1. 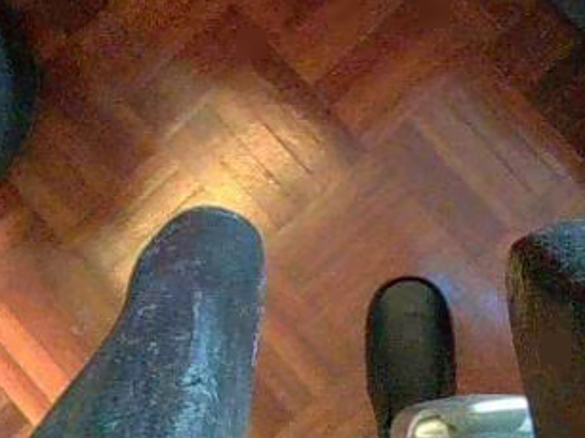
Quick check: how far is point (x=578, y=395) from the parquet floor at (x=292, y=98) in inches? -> Approx. 23.5 inches.
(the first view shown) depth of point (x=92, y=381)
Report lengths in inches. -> Approx. 2.6 inches.
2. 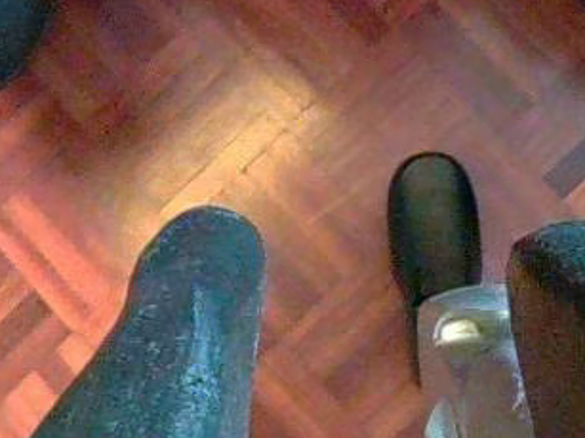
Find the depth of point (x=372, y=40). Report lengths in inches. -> Approx. 25.6 inches.
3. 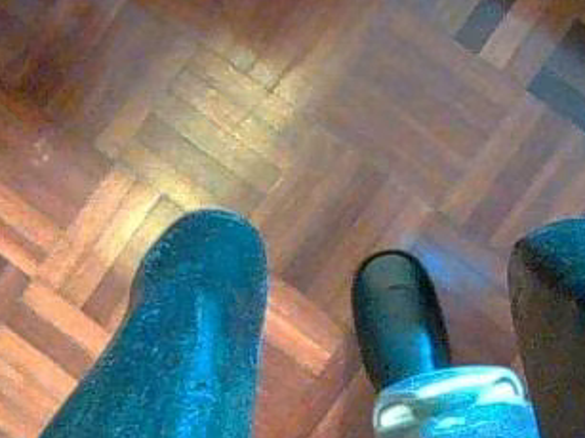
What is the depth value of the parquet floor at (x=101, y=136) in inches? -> Approx. 26.7 inches.
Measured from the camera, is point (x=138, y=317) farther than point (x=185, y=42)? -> No.
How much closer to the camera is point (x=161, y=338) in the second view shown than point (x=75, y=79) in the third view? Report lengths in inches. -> 24.1 inches.
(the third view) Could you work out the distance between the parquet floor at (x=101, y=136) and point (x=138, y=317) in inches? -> Approx. 24.8 inches.
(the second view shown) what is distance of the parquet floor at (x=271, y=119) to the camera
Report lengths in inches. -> Approx. 25.9 inches.
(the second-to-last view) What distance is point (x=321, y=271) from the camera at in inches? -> Approx. 25.7 inches.
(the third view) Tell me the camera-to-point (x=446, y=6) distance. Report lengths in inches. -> Approx. 25.8 inches.
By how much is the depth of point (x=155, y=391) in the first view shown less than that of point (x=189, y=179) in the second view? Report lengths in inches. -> 23.7 inches.
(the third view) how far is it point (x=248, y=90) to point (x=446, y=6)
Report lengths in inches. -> Approx. 7.3 inches.
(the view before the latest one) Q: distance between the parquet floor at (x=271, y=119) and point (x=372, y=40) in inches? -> Approx. 4.3 inches.
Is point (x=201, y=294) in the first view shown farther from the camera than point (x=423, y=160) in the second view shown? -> No.
